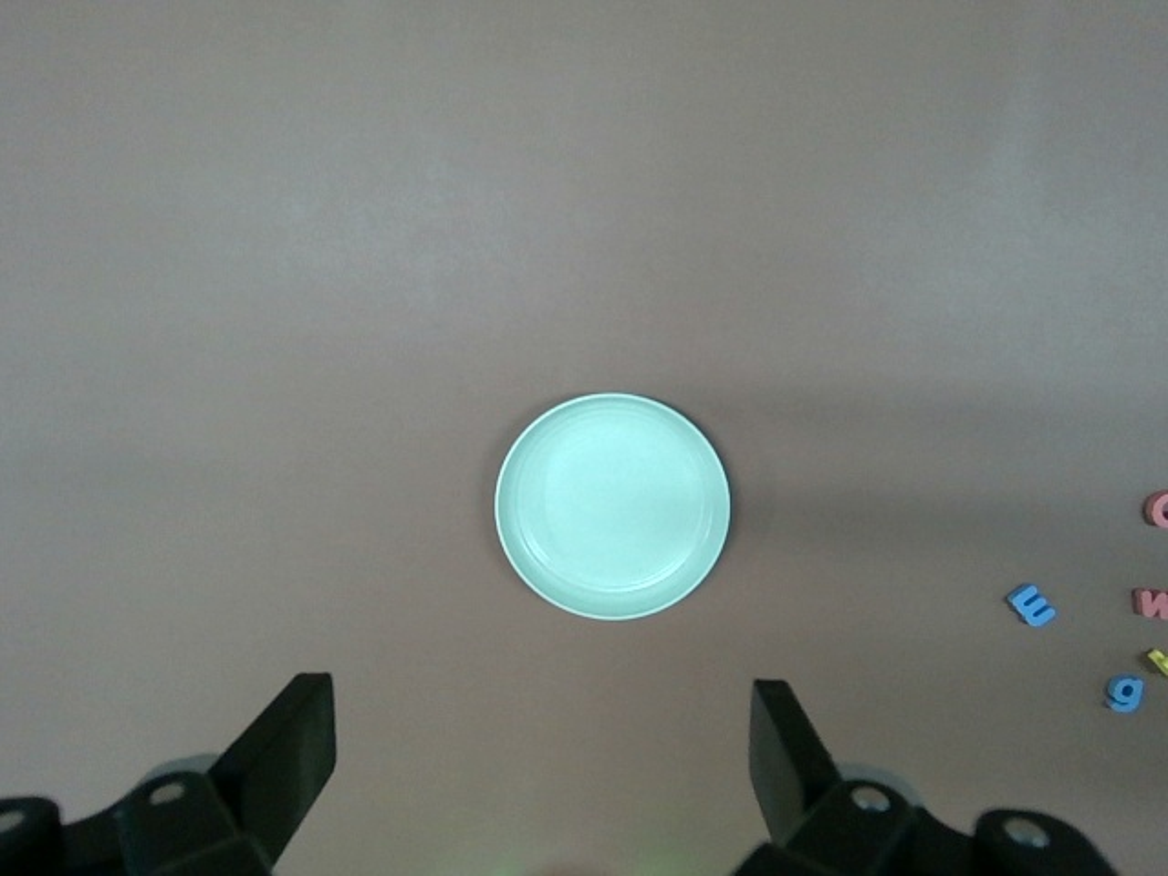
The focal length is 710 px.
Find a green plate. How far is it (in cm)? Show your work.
Location: (614, 491)
Edge pixels: (495, 507), (729, 507)
Size in pixels = 729 − 495 = 234 px
Real size ≈ 19.9 cm
Distance from the camera = focal length × real size ÷ size in pixels = 710 × 19.9 ÷ 234 = 60.4 cm
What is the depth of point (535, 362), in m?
0.604
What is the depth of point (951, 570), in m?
0.623
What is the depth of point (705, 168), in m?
0.569
